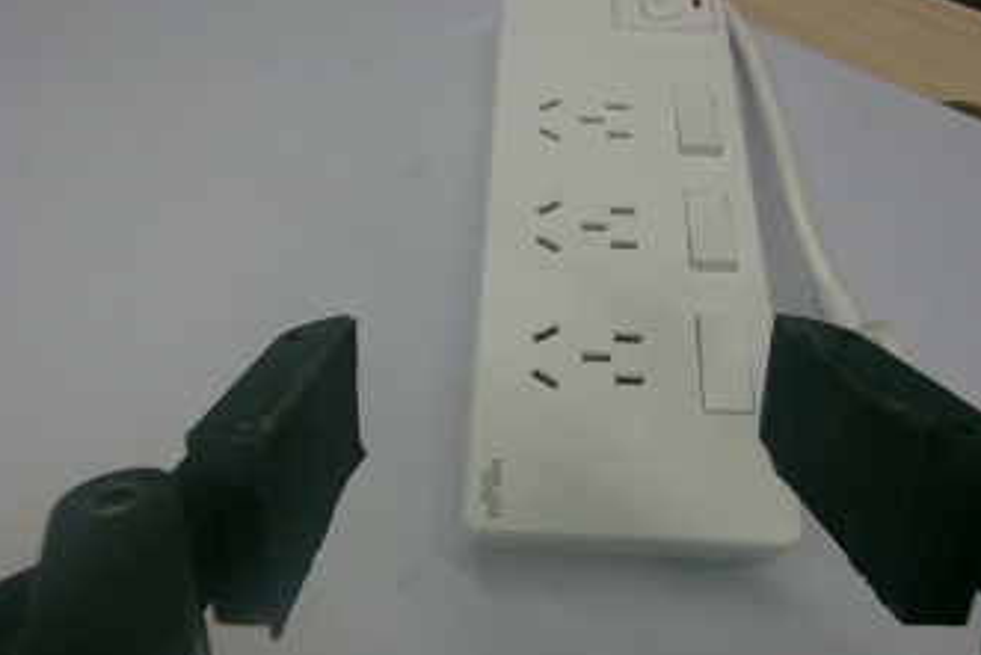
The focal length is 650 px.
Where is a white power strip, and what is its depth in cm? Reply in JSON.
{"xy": [620, 460], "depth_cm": 16.8}
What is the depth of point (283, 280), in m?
0.225
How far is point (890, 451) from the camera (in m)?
0.072
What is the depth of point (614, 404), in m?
0.175
